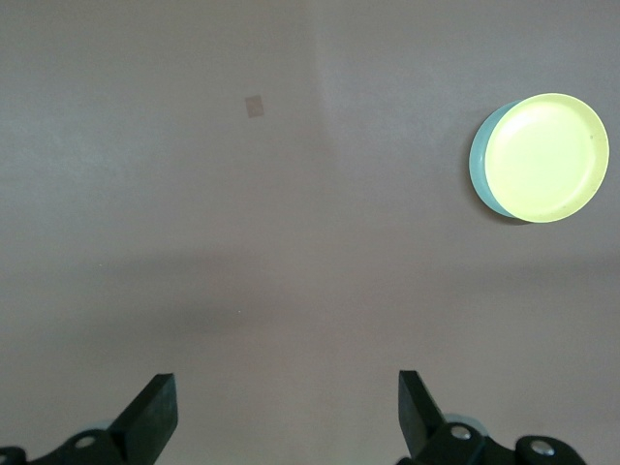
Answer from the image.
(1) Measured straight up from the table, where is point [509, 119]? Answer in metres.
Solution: 0.018 metres.
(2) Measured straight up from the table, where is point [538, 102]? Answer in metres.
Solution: 0.027 metres.
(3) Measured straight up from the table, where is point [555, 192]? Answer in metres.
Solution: 0.017 metres.
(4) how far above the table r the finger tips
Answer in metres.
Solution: 0.425 metres.
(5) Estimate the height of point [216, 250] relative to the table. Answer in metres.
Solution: 0.000 metres.
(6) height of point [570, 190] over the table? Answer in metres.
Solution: 0.018 metres.
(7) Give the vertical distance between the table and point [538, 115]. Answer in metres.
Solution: 0.020 metres.
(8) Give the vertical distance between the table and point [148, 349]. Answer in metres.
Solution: 0.000 metres.
